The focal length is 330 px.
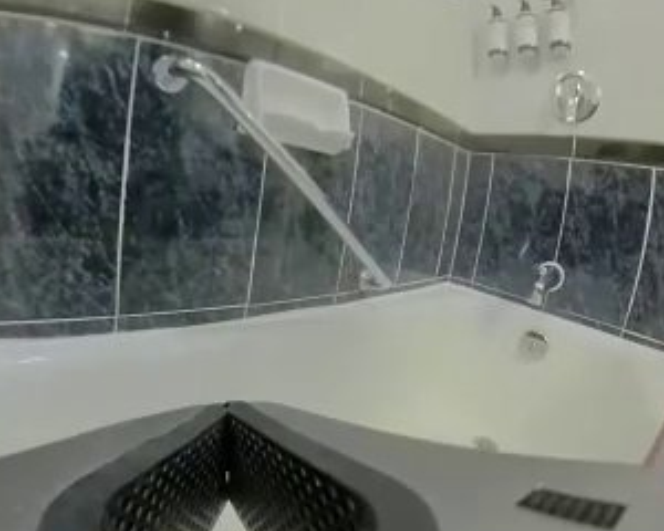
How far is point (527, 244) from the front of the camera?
3.236ft

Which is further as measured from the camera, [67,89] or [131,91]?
[131,91]

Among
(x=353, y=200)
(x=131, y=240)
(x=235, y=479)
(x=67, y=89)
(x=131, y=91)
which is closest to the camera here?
(x=235, y=479)

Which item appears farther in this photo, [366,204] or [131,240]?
[366,204]

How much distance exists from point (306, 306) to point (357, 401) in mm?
248

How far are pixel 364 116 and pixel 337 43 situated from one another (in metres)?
0.158

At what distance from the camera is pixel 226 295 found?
54.1cm

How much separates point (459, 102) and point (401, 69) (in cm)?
32.3

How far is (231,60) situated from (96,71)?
204mm

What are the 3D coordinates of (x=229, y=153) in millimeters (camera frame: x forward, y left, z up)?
(473, 151, 172)

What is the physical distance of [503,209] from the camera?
102.9 cm

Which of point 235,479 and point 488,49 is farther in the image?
point 488,49

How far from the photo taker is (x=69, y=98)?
28.5cm

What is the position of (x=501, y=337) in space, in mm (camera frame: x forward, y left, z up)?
(961, -484, -203)

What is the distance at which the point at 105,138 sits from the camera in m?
0.333

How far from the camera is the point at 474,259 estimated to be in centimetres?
110.4

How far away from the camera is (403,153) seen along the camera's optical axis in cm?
80.7

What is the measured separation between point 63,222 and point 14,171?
0.090m

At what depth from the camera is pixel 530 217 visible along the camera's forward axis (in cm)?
97.6

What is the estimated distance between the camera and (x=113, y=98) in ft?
1.068

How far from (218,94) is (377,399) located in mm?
487

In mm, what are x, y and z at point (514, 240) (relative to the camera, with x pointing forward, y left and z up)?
(1013, -552, 67)

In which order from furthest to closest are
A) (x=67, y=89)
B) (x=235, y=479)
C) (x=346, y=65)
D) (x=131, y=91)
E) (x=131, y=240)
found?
(x=346, y=65)
(x=131, y=240)
(x=131, y=91)
(x=67, y=89)
(x=235, y=479)
